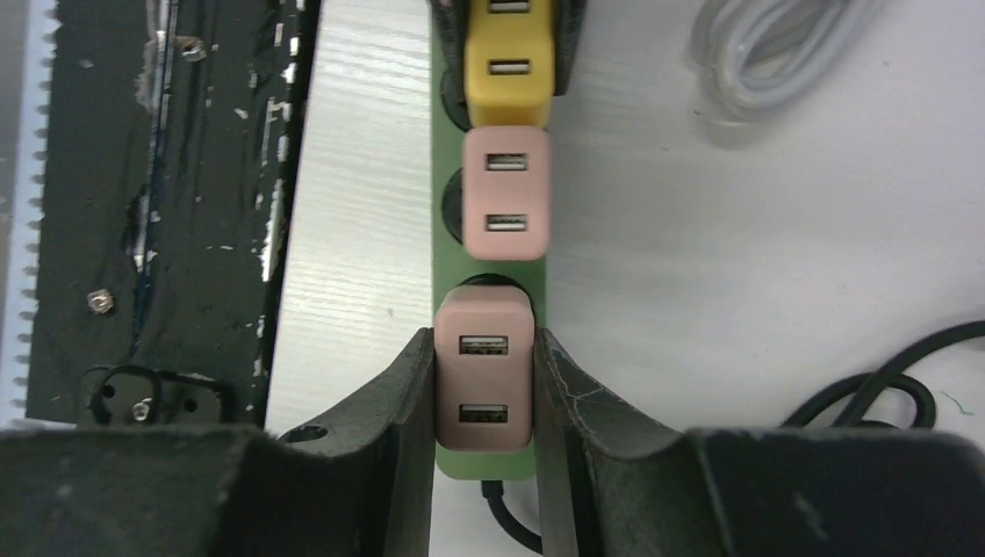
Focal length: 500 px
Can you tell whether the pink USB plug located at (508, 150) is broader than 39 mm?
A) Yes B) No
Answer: B
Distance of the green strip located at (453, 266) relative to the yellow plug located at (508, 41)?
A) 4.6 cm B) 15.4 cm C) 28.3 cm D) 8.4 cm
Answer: D
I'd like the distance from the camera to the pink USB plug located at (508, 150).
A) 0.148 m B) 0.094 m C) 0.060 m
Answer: A
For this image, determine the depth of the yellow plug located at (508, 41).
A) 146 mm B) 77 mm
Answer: A
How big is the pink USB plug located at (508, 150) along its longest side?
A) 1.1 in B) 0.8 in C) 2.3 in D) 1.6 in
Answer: D
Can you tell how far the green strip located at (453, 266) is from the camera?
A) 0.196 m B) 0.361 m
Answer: A
